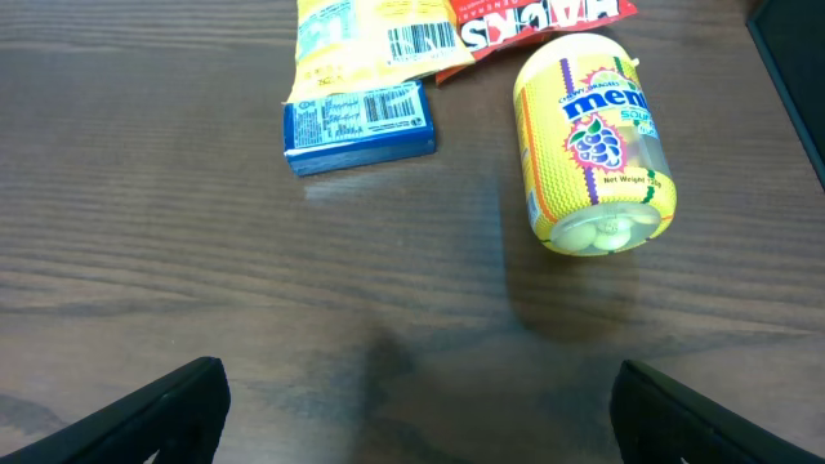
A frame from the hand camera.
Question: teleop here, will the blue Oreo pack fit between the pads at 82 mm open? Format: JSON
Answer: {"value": true}

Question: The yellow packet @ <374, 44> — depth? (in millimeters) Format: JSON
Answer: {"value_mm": 234}

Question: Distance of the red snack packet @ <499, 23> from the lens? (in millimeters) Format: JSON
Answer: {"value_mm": 242}

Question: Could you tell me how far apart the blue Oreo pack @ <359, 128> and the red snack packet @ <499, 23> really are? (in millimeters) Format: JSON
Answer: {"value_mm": 107}

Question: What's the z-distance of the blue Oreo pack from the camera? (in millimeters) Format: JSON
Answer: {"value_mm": 214}

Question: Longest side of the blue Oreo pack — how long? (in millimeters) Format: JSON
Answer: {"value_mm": 75}

